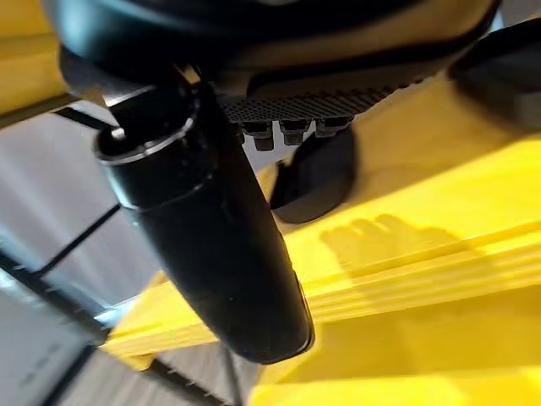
Is the spot at [347, 104] more distant from the camera than 1.1 inches? yes
Depth estimate for the spot at [283, 250], please. (Unit: inches) Don't use digits. three inches
What's farther from the viewpoint: the spot at [348, 209] or the spot at [197, 185]? the spot at [348, 209]
The spot at [243, 86] is how far from the spot at [347, 104] (inches)? Don't use digits. one inch
Work out how far the spot at [264, 271] is from the camera's viewpoint. (Unit: inches) Don't use digits. three inches
Give me the range from the camera to the spot at [233, 338]. (Unit: inches) Don't use digits. three inches
